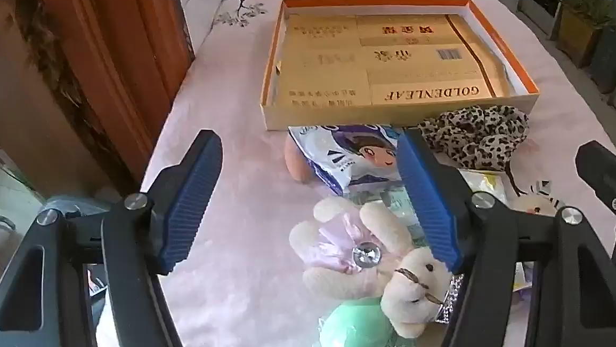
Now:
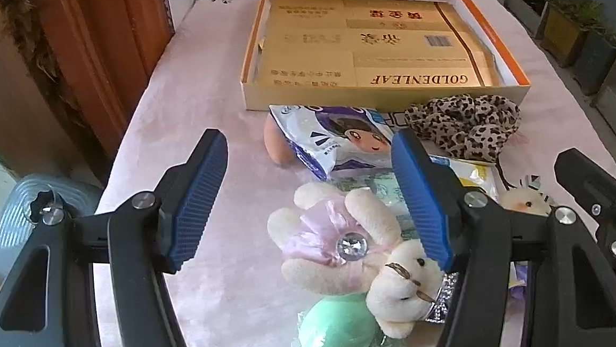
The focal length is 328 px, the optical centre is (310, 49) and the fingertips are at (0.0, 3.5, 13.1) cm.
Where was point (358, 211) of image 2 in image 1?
[372, 223]
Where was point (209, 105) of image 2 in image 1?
[232, 128]
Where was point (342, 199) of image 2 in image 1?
[357, 212]
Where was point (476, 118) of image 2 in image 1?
[486, 129]
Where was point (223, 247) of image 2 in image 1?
[248, 260]
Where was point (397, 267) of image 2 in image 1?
[406, 272]
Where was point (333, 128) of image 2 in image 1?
[349, 146]
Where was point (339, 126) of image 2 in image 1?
[354, 144]
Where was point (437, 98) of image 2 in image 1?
[448, 111]
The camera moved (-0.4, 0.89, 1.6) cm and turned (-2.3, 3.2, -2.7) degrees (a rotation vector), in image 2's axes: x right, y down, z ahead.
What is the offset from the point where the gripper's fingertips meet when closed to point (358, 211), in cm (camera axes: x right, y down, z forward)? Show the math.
Match in image 1: (372, 223)
Lens distortion: too large to triangulate
Estimated depth: about 15.3 cm
Right of the camera: about 2.5 cm
Down from the camera: about 8.3 cm
Offset = (right, down, depth) - fingertips = (2.5, 8.3, 15.3) - (0.0, 3.5, 13.1) = (2.5, 4.8, 2.2) cm
Between the fingers? no
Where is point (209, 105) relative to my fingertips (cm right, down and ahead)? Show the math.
Match in image 1: (232, 128)
Lens distortion: small
With the camera's turn undone = (232, 128) rotated by (2.3, -3.2, 2.7) degrees = (210, 111)
Shift in y = 111 - 105 = 6 px, too small to triangulate
Estimated depth: about 30.3 cm
Right of the camera: about -9.8 cm
Down from the camera: about 5.4 cm
Offset = (right, down, depth) - fingertips = (-9.8, 5.4, 30.3) - (0.0, 3.5, 13.1) = (-9.8, 1.9, 17.2) cm
Between the fingers? no
